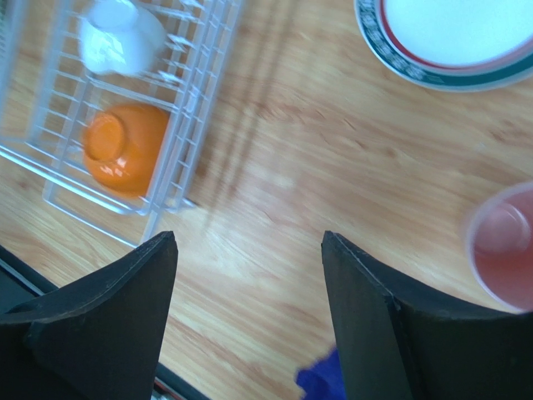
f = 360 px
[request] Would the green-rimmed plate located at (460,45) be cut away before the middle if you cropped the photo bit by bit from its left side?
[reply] no
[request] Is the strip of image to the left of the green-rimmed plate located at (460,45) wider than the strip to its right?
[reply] yes
